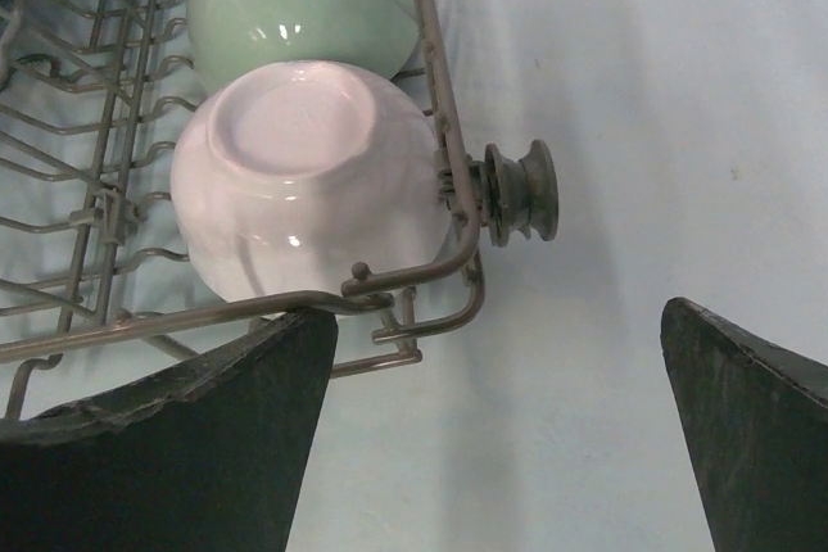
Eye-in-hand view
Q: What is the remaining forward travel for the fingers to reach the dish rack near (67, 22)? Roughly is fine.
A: 22 centimetres
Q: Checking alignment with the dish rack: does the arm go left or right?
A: left
